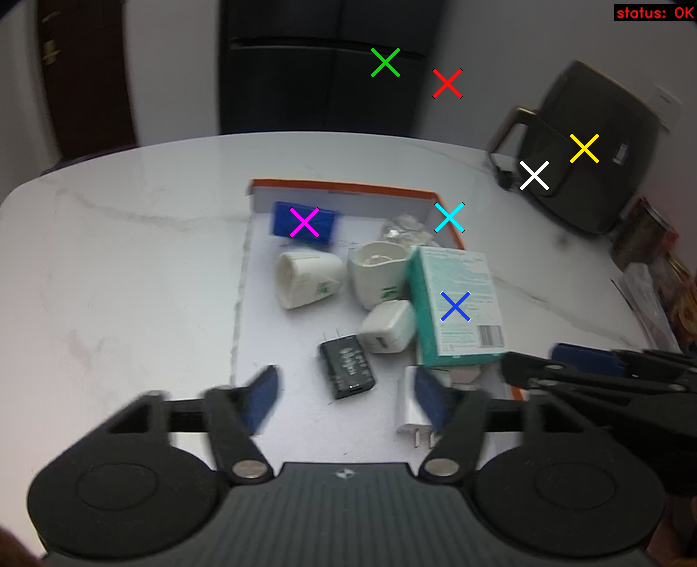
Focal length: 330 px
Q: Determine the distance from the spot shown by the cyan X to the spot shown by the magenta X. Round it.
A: About 17 cm, straight-line.
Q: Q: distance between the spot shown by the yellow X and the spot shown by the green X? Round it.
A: Best guess: 100 cm.
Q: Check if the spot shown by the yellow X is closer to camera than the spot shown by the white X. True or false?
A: true
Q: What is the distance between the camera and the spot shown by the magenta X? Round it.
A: I'd say 29 cm.
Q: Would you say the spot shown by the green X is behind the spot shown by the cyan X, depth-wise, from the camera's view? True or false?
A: true
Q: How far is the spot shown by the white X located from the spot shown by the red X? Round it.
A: 88 cm
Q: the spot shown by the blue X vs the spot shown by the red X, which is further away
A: That's the spot shown by the red X.
